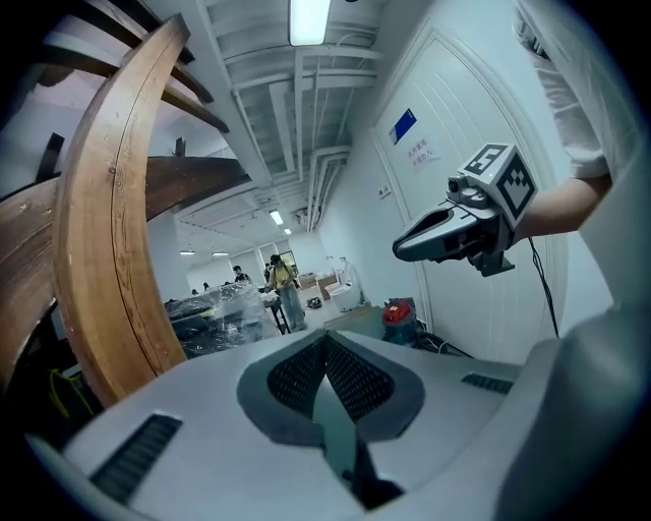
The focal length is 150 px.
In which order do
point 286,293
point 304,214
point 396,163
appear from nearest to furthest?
point 396,163 → point 286,293 → point 304,214

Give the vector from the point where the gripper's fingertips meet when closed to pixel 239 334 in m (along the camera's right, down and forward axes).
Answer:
(-0.421, 0.320, 0.518)

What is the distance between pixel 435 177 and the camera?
0.794 meters

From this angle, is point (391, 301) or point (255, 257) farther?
point (255, 257)

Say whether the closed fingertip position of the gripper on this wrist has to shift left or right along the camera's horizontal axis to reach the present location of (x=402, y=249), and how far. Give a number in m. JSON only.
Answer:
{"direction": "right", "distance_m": 0.084}

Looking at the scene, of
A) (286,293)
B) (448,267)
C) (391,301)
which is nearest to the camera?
(448,267)

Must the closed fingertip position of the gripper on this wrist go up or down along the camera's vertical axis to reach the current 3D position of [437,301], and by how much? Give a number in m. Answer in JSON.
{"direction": "down", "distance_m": 0.346}

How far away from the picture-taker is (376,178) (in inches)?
56.89

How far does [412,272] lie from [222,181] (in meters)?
1.813

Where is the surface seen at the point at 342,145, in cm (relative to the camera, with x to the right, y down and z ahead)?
(20.1, -138.6, 165.9)

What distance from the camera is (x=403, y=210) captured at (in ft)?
3.995

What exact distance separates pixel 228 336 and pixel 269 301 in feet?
6.278

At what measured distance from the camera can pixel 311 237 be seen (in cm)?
485.2

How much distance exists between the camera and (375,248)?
6.740 ft

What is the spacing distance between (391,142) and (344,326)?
2270 mm

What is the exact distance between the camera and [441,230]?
146 mm

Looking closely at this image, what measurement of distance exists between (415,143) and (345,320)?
2.411 metres

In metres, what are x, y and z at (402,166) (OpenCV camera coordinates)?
(0.599, -0.708, 1.033)

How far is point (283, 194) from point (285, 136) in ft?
6.560

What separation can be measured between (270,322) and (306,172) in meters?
2.196

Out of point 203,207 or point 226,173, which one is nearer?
point 226,173

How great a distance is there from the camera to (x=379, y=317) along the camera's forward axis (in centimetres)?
202.3

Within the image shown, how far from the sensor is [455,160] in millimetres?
618

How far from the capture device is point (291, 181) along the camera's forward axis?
222.2cm

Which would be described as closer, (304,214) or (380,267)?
(380,267)

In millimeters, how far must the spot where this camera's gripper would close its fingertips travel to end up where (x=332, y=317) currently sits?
3088

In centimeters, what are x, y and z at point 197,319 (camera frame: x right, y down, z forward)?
(-54.6, 26.8, 51.3)
